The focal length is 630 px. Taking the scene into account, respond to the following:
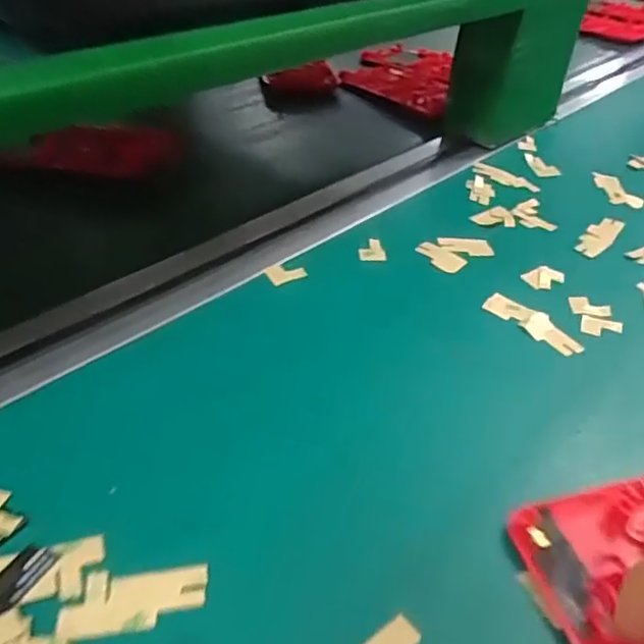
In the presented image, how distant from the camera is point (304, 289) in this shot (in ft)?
1.01

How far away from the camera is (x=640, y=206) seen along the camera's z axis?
39.4cm

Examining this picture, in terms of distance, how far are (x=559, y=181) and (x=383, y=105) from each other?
0.16m

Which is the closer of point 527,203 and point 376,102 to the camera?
point 527,203

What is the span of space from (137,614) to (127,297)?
0.15m

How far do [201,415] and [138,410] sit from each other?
2.4 centimetres

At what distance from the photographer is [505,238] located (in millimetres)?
352

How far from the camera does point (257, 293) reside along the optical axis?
298 mm

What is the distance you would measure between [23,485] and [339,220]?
0.21 metres

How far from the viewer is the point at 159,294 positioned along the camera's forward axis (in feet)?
0.95

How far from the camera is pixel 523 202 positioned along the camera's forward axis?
382mm

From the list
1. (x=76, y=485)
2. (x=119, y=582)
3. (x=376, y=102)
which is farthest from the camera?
(x=376, y=102)

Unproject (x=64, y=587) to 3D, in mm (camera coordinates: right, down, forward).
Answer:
(-74, 76, 181)

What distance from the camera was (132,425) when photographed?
9.21 inches

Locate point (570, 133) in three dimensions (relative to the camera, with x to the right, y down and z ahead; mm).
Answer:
(185, -140, 472)

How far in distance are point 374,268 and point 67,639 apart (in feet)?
0.70

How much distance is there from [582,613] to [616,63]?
640 millimetres

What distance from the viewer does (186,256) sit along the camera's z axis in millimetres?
312

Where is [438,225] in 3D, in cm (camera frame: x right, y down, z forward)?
(6.6, -5.5, 35.8)

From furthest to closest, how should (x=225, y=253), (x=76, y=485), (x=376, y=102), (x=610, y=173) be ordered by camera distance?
1. (x=376, y=102)
2. (x=610, y=173)
3. (x=225, y=253)
4. (x=76, y=485)

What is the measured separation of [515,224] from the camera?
1.195 feet

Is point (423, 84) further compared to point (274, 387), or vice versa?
point (423, 84)

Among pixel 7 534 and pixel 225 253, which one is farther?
pixel 225 253
